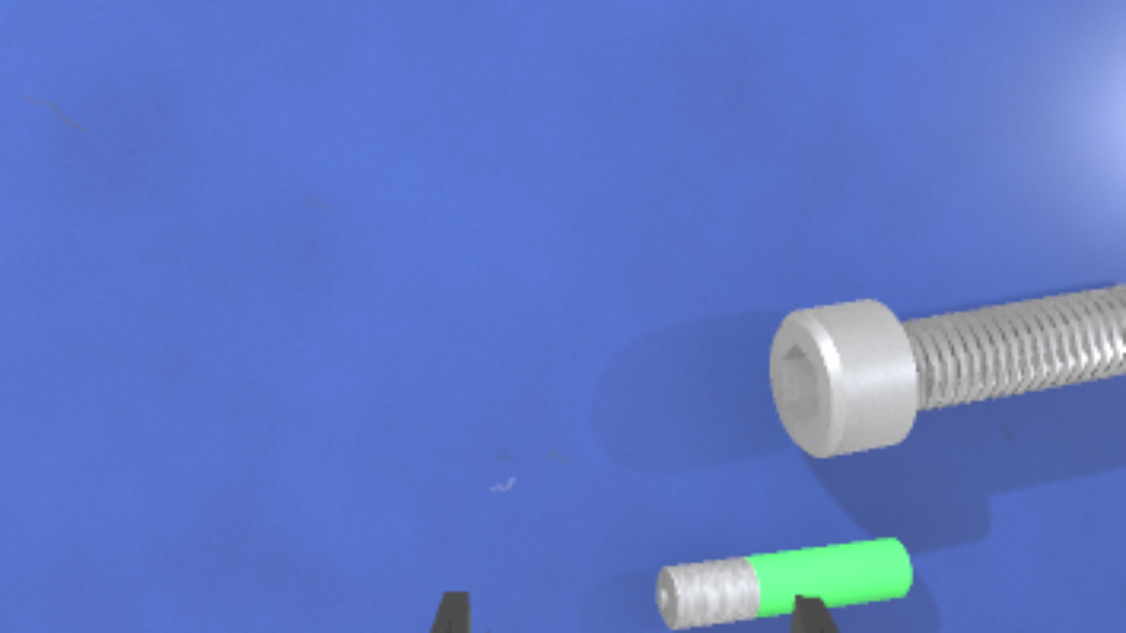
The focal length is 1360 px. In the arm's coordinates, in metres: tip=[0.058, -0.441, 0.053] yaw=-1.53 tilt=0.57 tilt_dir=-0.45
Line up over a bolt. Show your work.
Bolt: pixel (984, 354)
Where the gripper would land: (429, 452)
Gap right in the picture: about 0.091 m
Gap up in the picture: about 0.016 m
Picture right, in the arm's axes = (cos(yaw), sin(yaw)) = (cos(-1.53), sin(-1.53)) = (0.041, -0.999)
Picture up, in the arm's axes = (-sin(yaw), cos(yaw)) = (0.999, 0.041)
Move = gap right * picture right + gap up * picture up = 0.091 * (0.041, -0.999) + 0.016 * (0.999, 0.041) = (0.020, -0.090) m
Goal = tip + move = (0.058, -0.441) + (0.020, -0.090) = (0.078, -0.531) m
Distance to move = sqrt(0.020^2 + (-0.090)^2) = 0.092 m
Lined up already (within 0.02 m)? 0.092 >= 0.02, so no
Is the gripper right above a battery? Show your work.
Battery: pixel (777, 583)
Where the gripper would land: (429, 452)
Gap right in the picture: about 0.057 m
Gap up in the picture: about -0.023 m
Picture right, in the arm's axes = (cos(yaw), sin(yaw)) = (cos(-1.53), sin(-1.53)) = (0.041, -0.999)
Picture up, in the arm's axes = (-sin(yaw), cos(yaw)) = (0.999, 0.041)
Move = gap right * picture right + gap up * picture up = 0.057 * (0.041, -0.999) + (-0.023) * (0.999, 0.041) = (-0.021, -0.058) m
Goal = tip + move = (0.058, -0.441) + (-0.021, -0.058) = (0.037, -0.499) m
Distance to move = sqrt((-0.021)^2 + (-0.058)^2) = 0.062 m
Lined up (within 0.02 m)? 0.062 >= 0.02, so no
